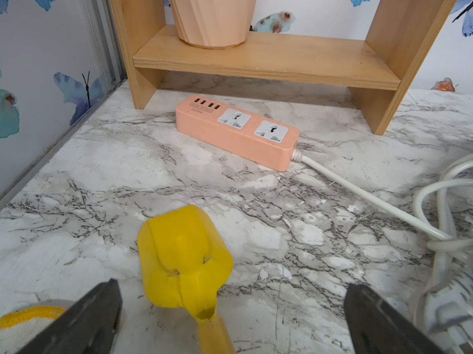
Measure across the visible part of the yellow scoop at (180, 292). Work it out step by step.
Physical size ≈ 5.1 cm
Edges: (147, 297), (220, 286)
Size in pixels = √((220 − 147)² + (297 − 286)²) = 74 px
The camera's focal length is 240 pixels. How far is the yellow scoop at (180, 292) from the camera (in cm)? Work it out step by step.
Distance from the camera = focal length × physical size ÷ size in pixels = 240 × 5.1 ÷ 74 = 16.5 cm
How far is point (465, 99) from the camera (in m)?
0.448
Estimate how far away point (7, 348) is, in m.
0.153
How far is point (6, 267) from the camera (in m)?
0.193
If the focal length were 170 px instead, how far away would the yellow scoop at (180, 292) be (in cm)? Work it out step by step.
Distance from the camera = focal length × physical size ÷ size in pixels = 170 × 5.1 ÷ 74 = 11.7 cm
